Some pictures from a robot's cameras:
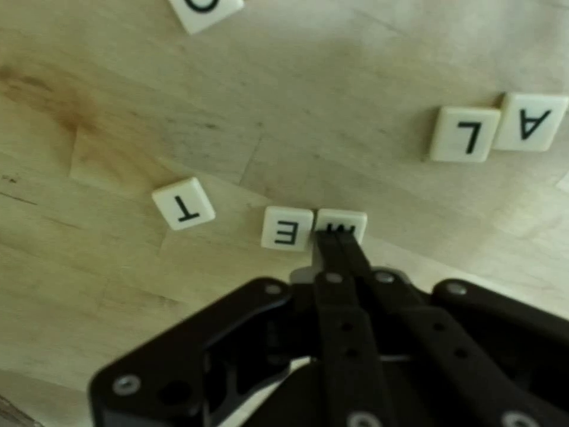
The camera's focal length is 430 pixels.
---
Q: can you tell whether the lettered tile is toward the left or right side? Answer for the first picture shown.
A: right
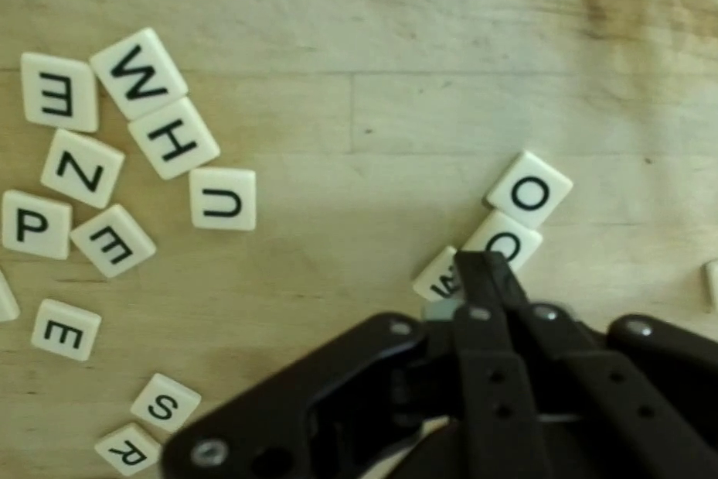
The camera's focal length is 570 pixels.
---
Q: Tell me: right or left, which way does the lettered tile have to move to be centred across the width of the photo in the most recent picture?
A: right
